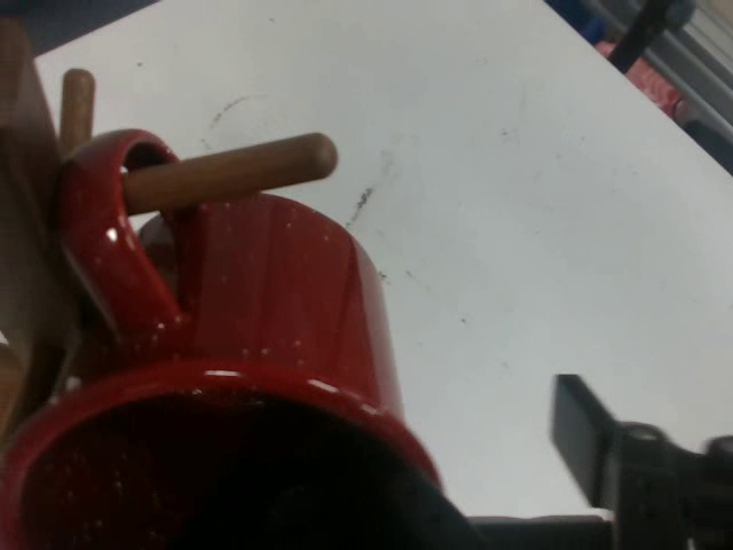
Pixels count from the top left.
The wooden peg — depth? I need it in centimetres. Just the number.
13.8
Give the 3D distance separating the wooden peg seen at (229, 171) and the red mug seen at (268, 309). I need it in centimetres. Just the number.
3.5
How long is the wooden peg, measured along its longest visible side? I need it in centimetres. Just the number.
4.6
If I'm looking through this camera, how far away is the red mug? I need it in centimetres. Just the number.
15.8
